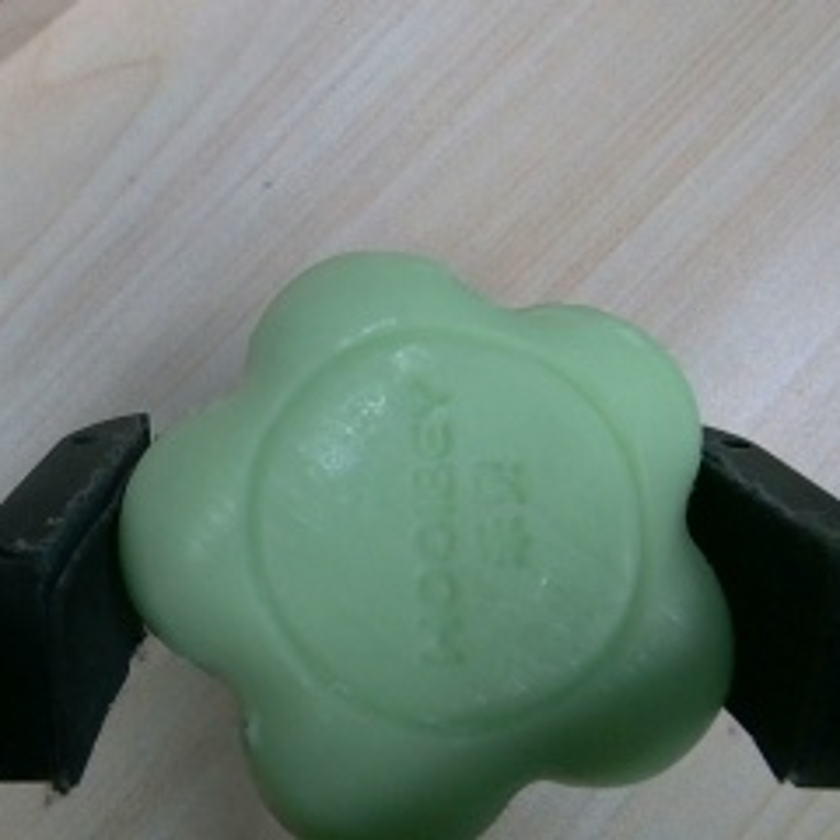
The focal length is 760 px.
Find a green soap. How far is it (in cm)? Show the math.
Position in the image: (411, 554)
Endpoints: (131, 587), (685, 504)
Span in pixels = √((685 - 131)² + (587 - 504)²) = 560 px
Actual span ≈ 5.6 cm
Distance from the camera = focal length · actual span / span in pixels = 760 · 5.6 / 560 = 7.6 cm
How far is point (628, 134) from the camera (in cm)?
14.6
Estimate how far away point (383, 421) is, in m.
0.070
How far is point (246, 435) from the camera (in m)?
0.071
